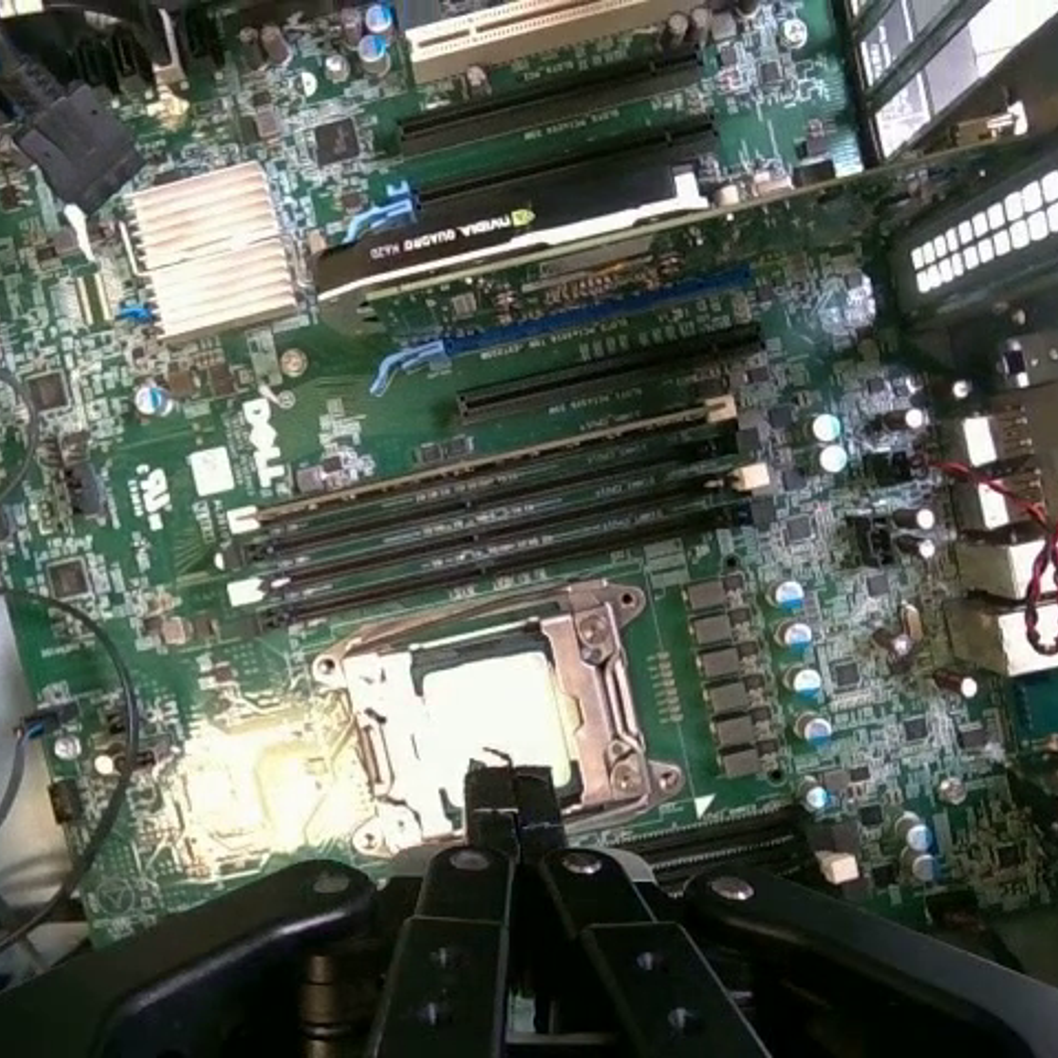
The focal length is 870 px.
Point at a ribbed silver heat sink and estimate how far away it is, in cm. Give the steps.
Location: (210, 243)
Edges: (196, 177), (235, 324)
Span in pixels = √((235 - 196)² + (324 - 177)²) = 152 px
Actual span ≈ 4.5 cm
Depth = focal length × actual span / span in pixels = 870 × 4.5 / 152 = 25.8 cm
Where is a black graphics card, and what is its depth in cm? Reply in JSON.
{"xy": [516, 212], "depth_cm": 19.1}
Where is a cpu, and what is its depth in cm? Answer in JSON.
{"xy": [494, 713], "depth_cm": 26.1}
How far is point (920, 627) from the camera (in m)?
0.257
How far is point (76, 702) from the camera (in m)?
0.277
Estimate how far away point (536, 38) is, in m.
0.248
